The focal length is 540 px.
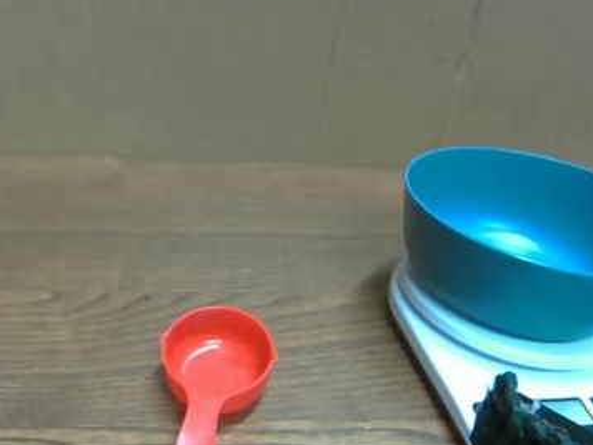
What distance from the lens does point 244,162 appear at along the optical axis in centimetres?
62.2

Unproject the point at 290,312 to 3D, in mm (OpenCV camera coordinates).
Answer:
(-5, 65, 398)

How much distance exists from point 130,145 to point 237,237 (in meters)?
0.205

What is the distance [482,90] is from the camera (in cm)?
64.5

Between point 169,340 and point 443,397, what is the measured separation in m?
0.164

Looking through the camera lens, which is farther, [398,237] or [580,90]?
[580,90]

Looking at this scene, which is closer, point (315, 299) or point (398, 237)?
point (315, 299)

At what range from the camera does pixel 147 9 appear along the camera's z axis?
1.730 ft

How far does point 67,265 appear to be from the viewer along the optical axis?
40.7 centimetres

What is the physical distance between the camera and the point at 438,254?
33.7 cm

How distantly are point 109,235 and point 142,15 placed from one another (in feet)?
0.767

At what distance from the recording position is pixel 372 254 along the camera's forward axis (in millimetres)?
484

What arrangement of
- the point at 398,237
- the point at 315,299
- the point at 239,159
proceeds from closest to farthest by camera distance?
the point at 315,299, the point at 398,237, the point at 239,159

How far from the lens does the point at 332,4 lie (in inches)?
22.13

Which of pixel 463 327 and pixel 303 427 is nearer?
pixel 303 427

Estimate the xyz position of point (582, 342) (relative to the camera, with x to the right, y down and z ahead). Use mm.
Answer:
(167, 71, 342)

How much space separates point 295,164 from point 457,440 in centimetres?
38.0

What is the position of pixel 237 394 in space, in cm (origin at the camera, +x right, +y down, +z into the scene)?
(-3.2, 9.1, 28.7)

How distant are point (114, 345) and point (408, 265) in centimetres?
20.7

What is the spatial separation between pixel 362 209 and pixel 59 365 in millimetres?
333

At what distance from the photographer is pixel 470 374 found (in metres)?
0.334

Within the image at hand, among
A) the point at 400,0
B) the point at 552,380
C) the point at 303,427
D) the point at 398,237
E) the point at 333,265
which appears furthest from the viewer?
the point at 400,0

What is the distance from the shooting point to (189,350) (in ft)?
1.078
